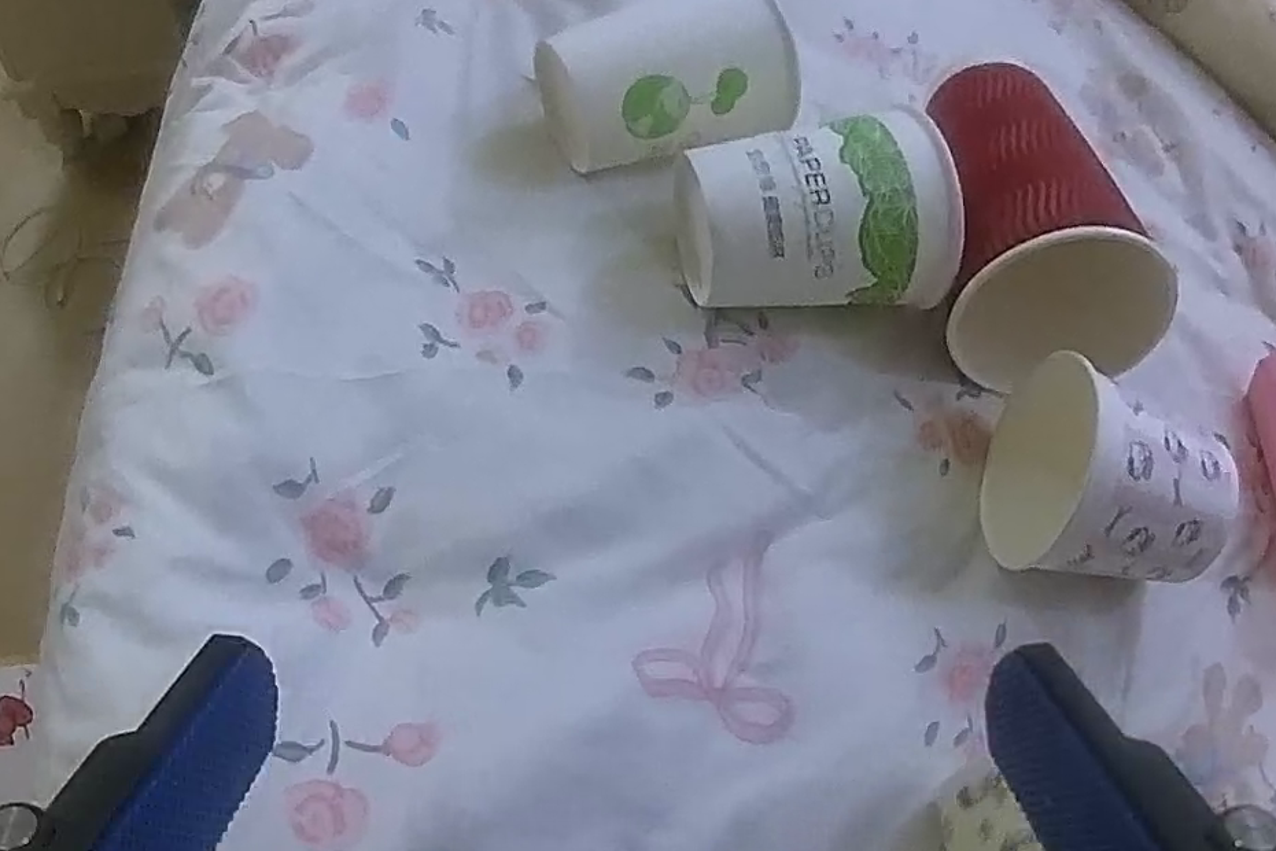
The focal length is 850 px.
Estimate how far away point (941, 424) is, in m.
0.29
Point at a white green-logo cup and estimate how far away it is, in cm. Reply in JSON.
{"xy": [663, 88], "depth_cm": 28.0}
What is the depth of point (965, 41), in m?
0.41
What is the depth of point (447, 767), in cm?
20.3
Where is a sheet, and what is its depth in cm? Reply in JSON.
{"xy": [485, 515], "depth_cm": 24.6}
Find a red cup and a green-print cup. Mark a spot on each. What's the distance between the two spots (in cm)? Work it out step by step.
Red cup: pixel (1050, 225), depth ≈ 24.1 cm
Green-print cup: pixel (823, 210), depth ≈ 25.2 cm
Offset in the image plane ≈ 7.4 cm
Depth offset = 25.2 - 24.1 = 1.1 cm
Straight-line distance = √(offset in the image plane² + depth offset²) = √(7.4² + 1.1²) = 7.5 cm
